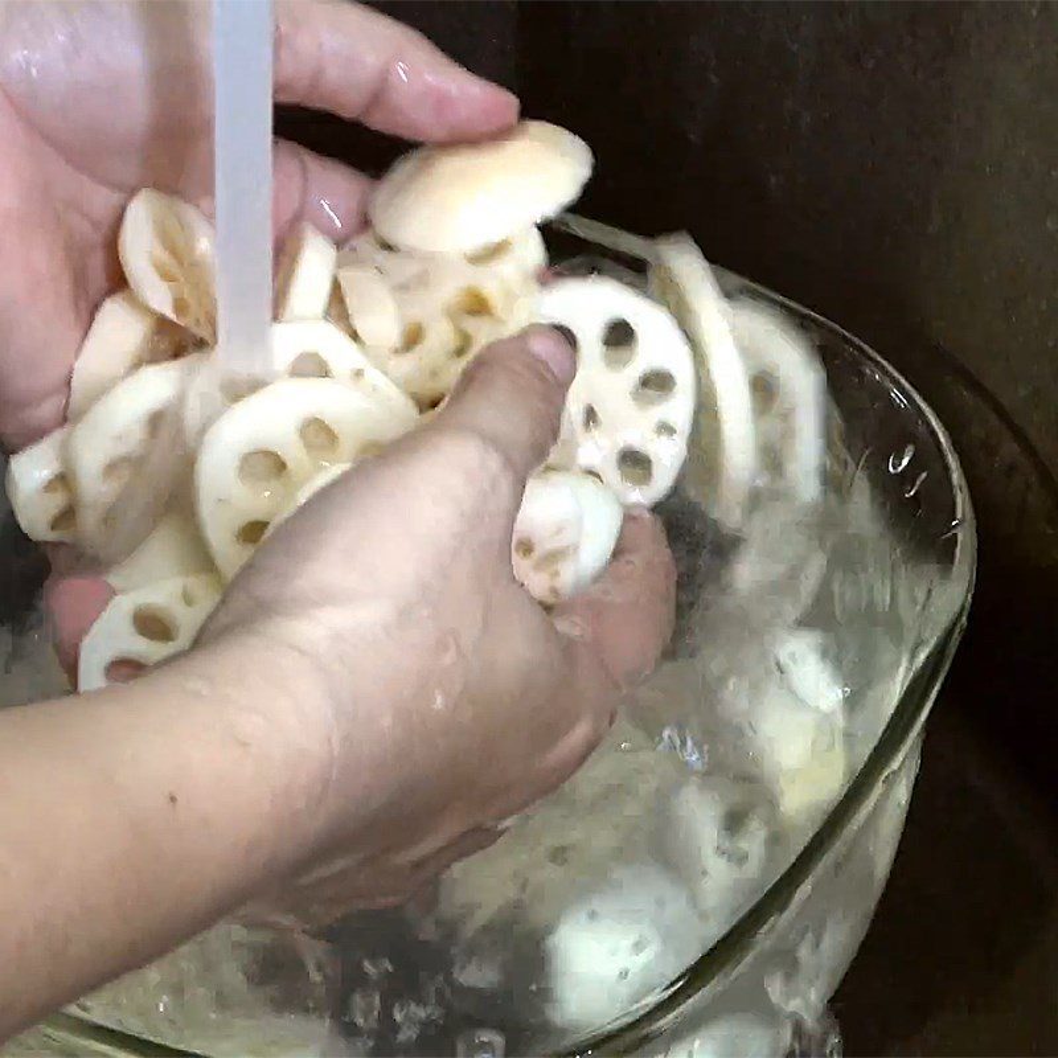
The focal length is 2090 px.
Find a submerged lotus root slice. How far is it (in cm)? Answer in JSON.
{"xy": [714, 376], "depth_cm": 48.5}
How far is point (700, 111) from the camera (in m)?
0.56
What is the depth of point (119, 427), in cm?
48.2
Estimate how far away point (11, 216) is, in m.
0.51
